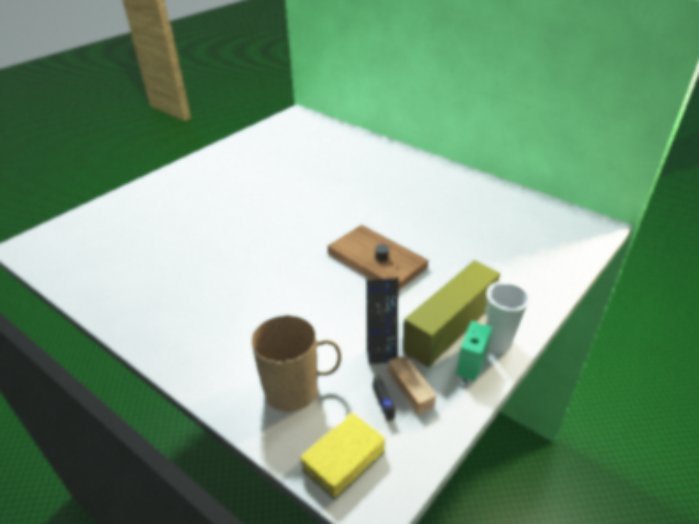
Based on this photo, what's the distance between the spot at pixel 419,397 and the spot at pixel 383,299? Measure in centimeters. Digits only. 16
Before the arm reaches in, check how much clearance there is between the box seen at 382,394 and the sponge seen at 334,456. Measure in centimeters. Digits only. 4
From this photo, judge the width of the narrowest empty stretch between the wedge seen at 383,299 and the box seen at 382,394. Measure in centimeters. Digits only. 5
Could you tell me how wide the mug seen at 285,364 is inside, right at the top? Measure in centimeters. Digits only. 10
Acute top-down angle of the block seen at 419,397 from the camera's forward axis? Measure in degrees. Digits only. 26
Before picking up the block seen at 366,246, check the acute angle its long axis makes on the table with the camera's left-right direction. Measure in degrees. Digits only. 44
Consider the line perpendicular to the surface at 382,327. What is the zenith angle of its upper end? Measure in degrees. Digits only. 78
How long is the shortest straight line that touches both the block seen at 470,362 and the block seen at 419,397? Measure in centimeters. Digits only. 7
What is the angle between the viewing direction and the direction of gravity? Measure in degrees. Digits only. 51
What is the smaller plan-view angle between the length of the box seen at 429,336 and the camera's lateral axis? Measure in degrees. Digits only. 47
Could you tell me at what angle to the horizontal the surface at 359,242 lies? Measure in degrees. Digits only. 0
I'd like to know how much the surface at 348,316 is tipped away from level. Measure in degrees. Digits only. 0
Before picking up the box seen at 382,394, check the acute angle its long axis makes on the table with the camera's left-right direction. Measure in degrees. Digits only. 73
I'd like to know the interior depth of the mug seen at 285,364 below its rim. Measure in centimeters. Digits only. 12
